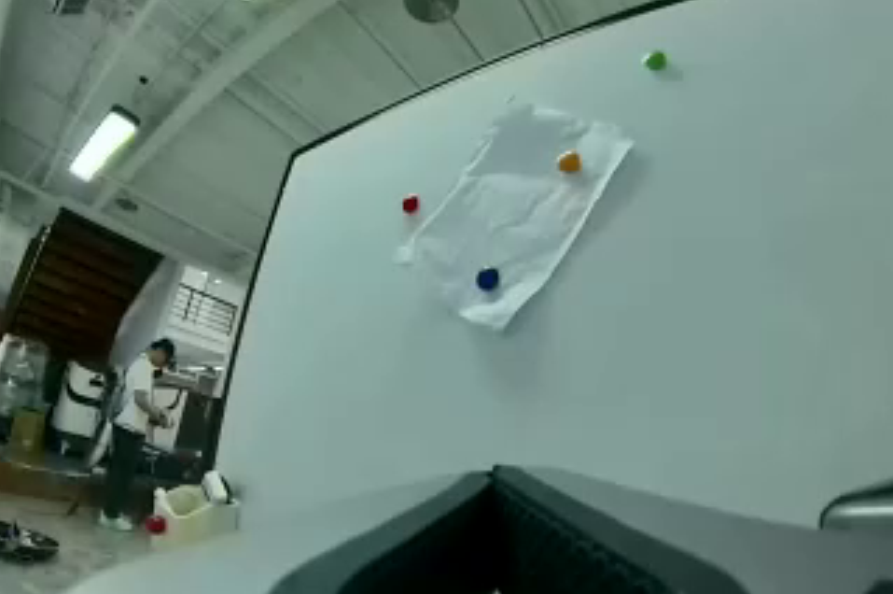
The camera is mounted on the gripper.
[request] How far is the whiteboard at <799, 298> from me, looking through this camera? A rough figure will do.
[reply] 33 cm from the camera.
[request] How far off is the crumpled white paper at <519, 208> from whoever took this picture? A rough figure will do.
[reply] The depth is 53 cm.
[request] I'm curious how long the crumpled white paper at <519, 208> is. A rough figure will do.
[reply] Probably 30 cm.
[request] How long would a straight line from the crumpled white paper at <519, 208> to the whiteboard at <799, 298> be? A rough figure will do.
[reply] Roughly 33 cm in a straight line.
